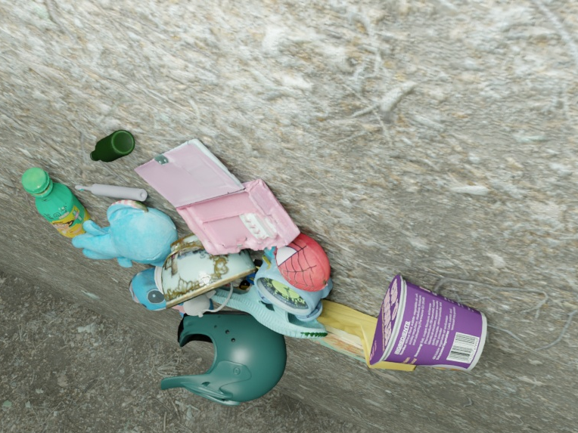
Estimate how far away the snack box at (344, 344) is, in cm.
133.8
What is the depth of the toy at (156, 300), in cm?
158.3
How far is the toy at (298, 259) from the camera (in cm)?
95.2
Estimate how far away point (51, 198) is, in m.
1.219
